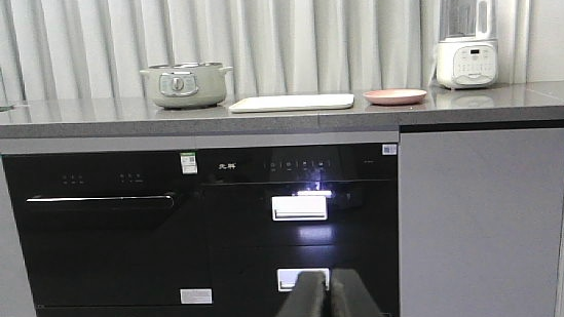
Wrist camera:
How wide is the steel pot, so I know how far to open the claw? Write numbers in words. thirteen centimetres
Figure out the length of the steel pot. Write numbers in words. twenty-five centimetres
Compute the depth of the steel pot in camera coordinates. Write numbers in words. one hundred fifty-nine centimetres
